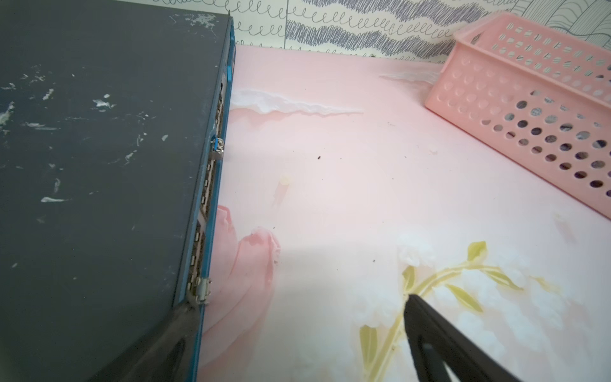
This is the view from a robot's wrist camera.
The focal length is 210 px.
The extra depth of pixel (552, 55) over pixel (304, 263) is 19.6 cm.
Along the camera's viewing axis, pixel (161, 113) is 16.7 cm out.
In this image, the depth of pixel (85, 32) is roughly 21.7 cm.
The distance from the camera to pixel (149, 287) is 10.0 cm.
In the comparison between pixel (422, 358) and pixel (281, 63), the closer to the camera is pixel (422, 358).
The distance from pixel (85, 32) to pixel (304, 263) is 30.5 cm.
